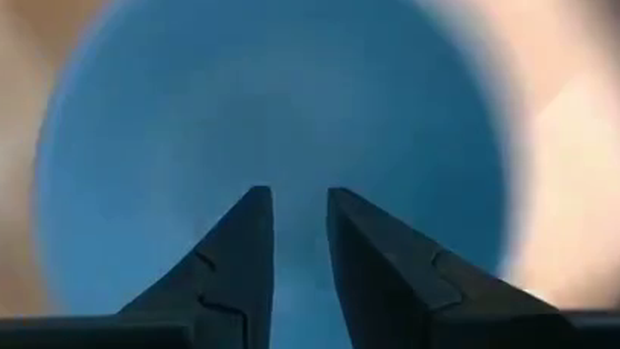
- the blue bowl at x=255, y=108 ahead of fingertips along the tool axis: 96 mm
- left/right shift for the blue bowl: 15 mm left
